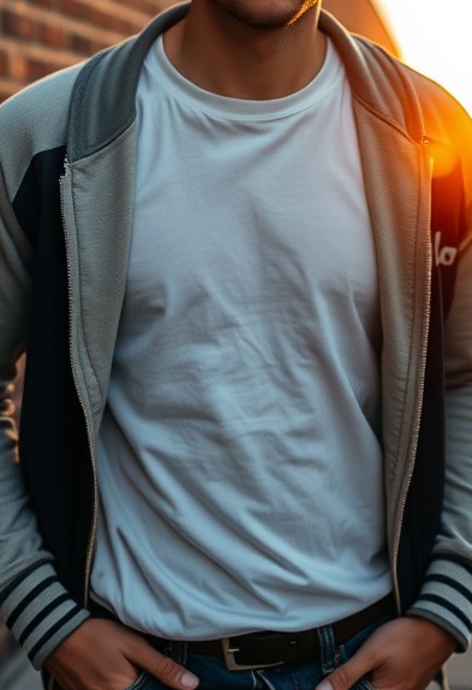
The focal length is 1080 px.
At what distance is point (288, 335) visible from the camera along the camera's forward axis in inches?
65.2

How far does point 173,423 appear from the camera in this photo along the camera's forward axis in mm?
1666

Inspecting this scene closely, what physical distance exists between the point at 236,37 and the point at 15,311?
562mm

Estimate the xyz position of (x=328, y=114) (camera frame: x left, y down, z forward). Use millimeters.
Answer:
(-150, -375, 1734)

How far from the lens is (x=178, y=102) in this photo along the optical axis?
1685mm

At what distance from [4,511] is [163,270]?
0.46 metres

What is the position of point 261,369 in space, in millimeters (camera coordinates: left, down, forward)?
(-39, 36, 1650)

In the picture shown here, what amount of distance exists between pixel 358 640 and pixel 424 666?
0.39 feet

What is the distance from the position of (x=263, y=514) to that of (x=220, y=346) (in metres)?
0.27

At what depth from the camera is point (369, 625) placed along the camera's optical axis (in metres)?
1.78

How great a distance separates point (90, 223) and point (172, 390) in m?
0.28

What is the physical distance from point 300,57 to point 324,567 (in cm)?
81

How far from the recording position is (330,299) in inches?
66.2

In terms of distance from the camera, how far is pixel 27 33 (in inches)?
134

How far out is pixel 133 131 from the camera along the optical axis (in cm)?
164

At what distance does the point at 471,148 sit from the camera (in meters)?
1.83

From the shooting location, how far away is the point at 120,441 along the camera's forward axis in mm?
1748

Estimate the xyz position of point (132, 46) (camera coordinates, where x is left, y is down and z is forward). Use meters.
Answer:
(0.17, -0.49, 1.74)
